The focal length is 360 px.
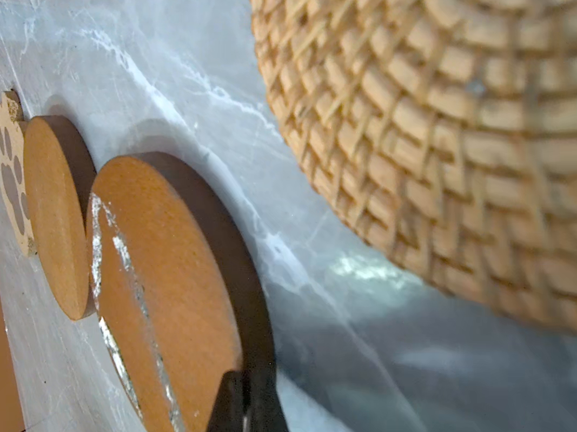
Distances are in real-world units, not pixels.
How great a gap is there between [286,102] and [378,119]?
0.070ft

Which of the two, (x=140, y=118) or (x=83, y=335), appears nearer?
(x=140, y=118)

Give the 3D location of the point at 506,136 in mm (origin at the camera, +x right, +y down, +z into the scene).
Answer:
(30, -11, 53)

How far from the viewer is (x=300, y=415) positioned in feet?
0.340

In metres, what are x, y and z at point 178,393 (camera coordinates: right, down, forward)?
(-0.039, 0.056, 0.127)

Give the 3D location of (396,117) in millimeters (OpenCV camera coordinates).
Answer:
(18, -16, 62)

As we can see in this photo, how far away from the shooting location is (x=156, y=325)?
0.423ft

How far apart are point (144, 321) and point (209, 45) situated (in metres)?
0.096

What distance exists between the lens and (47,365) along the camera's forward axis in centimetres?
33.5

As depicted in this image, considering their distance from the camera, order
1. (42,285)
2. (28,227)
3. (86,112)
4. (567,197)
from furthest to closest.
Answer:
(42,285) → (28,227) → (86,112) → (567,197)

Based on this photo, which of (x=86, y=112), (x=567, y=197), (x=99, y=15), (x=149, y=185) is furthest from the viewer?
(x=86, y=112)

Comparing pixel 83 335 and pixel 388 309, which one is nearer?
pixel 388 309

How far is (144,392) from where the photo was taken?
0.148 meters

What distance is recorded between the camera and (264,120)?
89mm

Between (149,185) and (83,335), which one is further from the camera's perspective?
(83,335)

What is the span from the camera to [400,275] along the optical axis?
0.075 metres

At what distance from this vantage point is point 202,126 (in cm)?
10.6

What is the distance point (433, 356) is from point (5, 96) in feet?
1.035

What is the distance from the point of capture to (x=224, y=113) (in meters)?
0.098

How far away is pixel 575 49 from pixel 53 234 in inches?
8.96

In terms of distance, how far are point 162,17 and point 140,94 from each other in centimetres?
2.9

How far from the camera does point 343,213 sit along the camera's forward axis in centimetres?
7.3

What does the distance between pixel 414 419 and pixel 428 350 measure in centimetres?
1.6
